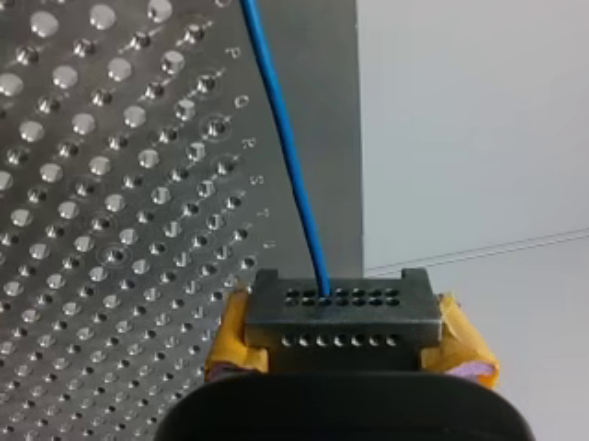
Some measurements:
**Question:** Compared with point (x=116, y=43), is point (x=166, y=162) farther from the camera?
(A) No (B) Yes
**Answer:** B

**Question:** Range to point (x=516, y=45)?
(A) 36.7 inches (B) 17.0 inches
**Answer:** A

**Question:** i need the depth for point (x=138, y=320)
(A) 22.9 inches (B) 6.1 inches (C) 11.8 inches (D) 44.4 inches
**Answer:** C

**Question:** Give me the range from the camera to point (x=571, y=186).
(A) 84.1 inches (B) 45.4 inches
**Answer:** B

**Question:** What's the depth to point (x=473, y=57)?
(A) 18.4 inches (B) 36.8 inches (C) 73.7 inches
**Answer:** B

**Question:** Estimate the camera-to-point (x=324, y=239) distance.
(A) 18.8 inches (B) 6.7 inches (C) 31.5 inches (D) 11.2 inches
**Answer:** D

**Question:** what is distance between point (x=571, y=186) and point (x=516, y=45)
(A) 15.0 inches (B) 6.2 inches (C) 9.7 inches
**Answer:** A

